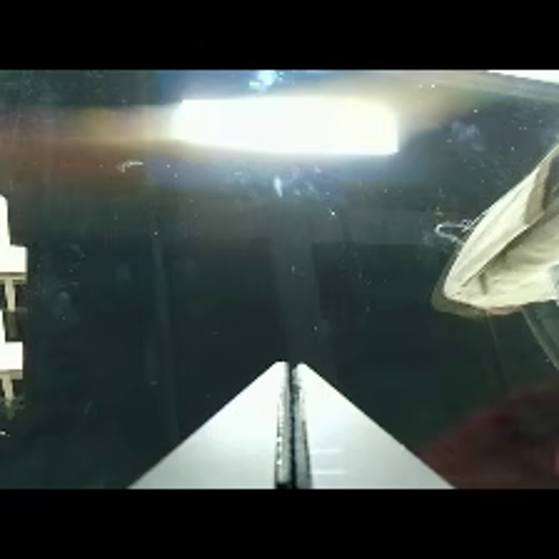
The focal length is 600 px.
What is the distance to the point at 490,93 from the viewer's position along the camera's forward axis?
97.7 cm

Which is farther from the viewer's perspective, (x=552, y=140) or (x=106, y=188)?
(x=552, y=140)

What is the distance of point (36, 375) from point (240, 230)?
0.27m

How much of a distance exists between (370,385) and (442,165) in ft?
1.24

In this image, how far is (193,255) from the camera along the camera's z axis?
0.63 meters

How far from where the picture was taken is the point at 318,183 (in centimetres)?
74.7

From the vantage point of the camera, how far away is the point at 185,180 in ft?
2.22

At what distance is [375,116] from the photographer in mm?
847

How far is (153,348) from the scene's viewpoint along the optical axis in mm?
568

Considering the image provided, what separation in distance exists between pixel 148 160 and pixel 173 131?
0.192ft

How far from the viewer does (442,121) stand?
897mm

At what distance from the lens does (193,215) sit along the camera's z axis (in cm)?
65.7

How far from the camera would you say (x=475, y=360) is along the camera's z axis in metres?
0.70

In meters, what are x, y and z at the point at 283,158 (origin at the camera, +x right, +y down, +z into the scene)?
(0.028, -0.163, 0.746)

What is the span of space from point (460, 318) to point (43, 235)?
48.0 cm

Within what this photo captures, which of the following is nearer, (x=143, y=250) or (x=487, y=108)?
(x=143, y=250)

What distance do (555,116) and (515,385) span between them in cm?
54.9

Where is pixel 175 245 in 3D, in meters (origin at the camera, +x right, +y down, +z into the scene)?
(-0.089, -0.046, 0.631)

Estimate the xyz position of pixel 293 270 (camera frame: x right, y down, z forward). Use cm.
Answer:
(3.6, -2.1, 66.8)

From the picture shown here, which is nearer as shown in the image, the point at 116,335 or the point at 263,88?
the point at 116,335

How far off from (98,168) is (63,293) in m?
0.16
